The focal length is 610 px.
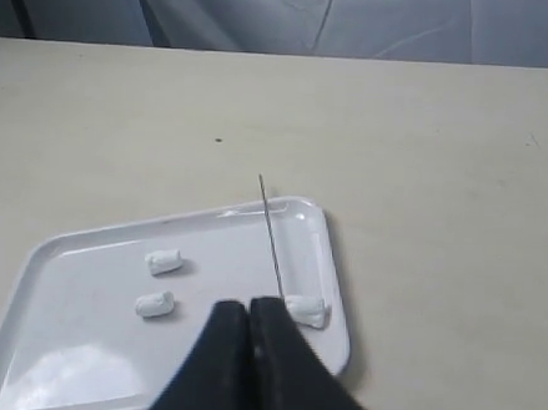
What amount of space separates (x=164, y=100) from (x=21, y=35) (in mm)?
712

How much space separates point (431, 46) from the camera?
2.838 ft

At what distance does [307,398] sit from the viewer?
0.082 m

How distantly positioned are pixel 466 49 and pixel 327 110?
0.284m

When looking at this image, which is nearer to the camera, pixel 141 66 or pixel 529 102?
pixel 529 102

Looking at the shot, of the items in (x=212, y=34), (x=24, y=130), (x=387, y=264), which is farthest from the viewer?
(x=212, y=34)

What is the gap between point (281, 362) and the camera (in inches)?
3.59

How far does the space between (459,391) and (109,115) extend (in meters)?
0.545

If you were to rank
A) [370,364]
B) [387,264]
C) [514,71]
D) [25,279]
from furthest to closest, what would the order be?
1. [514,71]
2. [25,279]
3. [387,264]
4. [370,364]

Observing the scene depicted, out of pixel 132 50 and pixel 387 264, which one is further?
pixel 132 50

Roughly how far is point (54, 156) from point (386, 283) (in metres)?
0.429

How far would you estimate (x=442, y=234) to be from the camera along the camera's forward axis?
48.3 centimetres

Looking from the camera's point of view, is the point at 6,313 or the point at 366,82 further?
the point at 366,82

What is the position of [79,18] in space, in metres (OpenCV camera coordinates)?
(-0.403, -0.388, 1.248)

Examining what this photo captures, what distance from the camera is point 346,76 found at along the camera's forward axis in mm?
728

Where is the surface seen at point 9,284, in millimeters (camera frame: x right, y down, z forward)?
(-227, 69, 523)

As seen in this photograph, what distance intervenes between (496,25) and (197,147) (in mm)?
427

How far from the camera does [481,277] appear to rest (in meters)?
0.442

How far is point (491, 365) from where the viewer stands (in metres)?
0.386

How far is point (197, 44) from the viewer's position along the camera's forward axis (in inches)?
43.93

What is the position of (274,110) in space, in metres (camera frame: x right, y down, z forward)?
(0.000, -0.107, 0.692)

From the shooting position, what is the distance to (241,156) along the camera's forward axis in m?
0.626

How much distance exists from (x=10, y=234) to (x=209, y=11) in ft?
1.999
